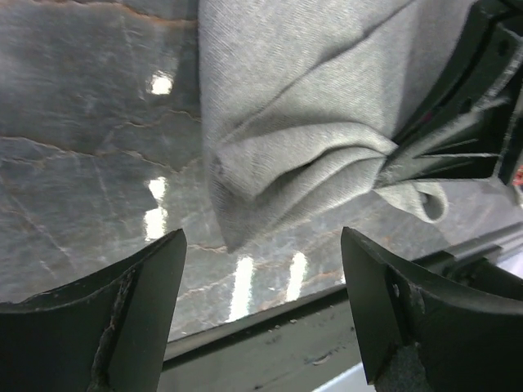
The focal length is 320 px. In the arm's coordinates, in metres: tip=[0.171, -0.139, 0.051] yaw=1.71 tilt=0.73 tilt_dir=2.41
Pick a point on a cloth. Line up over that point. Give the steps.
Cloth: at (311, 83)
Going straight down, the gripper lands at: (230, 212)
Offset right in the picture ≈ 0.060 m
Offset up in the picture ≈ 0.062 m
Picture right, in the arm's axes = (cos(yaw), sin(yaw)) = (cos(1.71), sin(1.71)) = (-0.139, 0.990)
Picture up, in the arm's axes = (-sin(yaw), cos(yaw)) = (-0.990, -0.139)
Move = offset right × picture right + offset up × picture up = 0.060 × (-0.139, 0.990) + 0.062 × (-0.990, -0.139) = (-0.070, 0.051) m
Target = tip + move = (0.171, -0.139) + (-0.070, 0.051) = (0.101, -0.088) m
Length of the move = √((-0.070)² + 0.051²) = 0.087 m
Lined up before the move (within 0.02 m)? 0.087 ≥ 0.02, so no
